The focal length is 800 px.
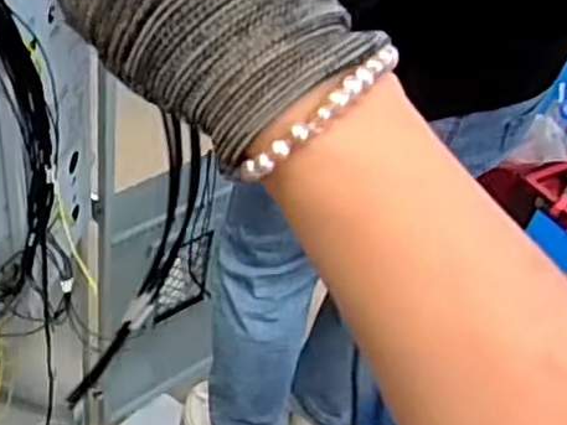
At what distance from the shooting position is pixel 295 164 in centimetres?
22.9

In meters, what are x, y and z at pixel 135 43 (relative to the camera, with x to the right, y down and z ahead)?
(-0.043, -0.048, 0.231)

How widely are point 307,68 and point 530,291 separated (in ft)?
0.285

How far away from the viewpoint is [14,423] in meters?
1.783

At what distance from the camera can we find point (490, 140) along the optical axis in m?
1.020

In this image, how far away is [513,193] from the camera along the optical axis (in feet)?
4.447

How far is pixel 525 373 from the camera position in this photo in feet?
0.726

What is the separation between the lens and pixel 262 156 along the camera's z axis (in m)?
0.229

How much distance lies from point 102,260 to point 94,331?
17.8 cm

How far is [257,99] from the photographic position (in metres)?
0.224

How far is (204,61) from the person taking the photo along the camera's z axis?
8.89 inches

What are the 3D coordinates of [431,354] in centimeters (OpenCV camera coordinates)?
(4.0, 4.0, 22.5)

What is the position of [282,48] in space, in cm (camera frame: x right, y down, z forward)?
(-0.1, -4.4, 22.7)

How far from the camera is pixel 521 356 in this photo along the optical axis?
0.731ft
